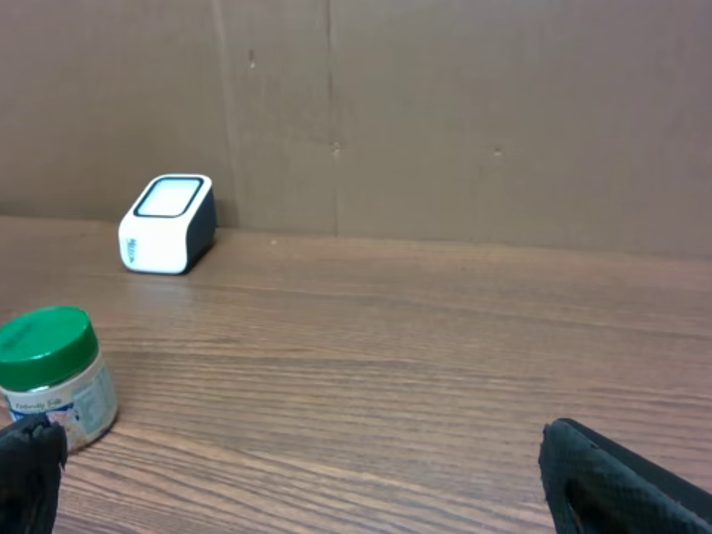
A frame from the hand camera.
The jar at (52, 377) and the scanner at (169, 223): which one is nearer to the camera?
The jar
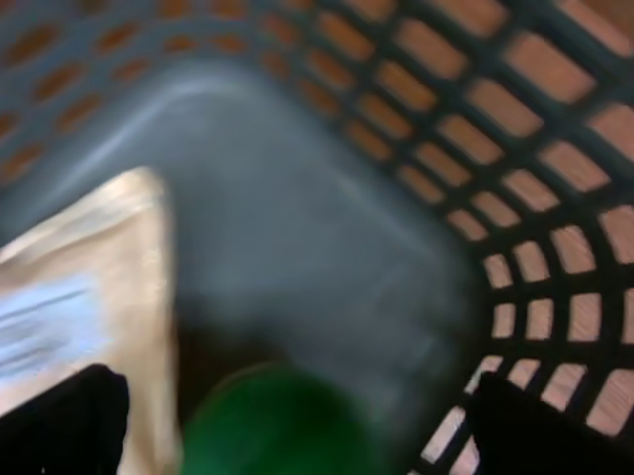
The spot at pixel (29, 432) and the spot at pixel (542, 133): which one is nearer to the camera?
The spot at pixel (29, 432)
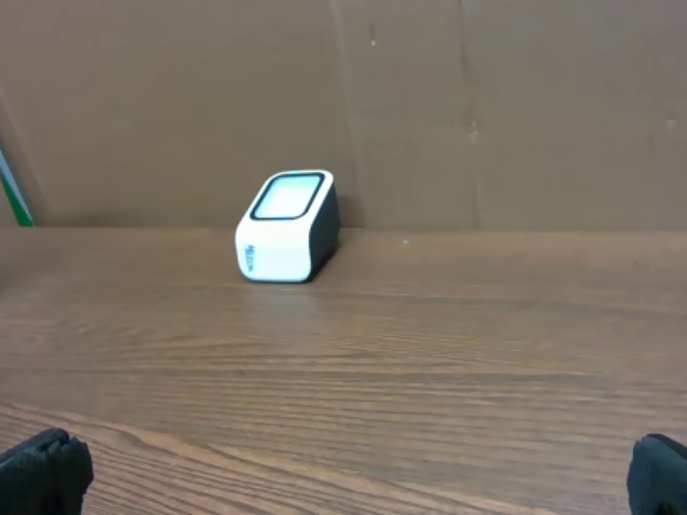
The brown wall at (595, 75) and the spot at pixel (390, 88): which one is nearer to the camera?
The brown wall at (595, 75)
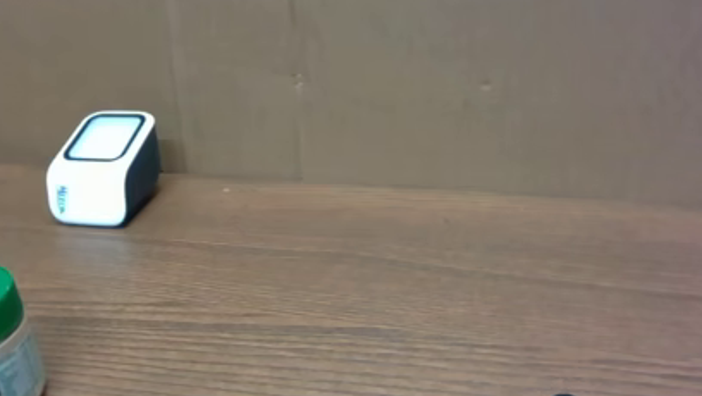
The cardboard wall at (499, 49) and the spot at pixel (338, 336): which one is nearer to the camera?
The spot at pixel (338, 336)
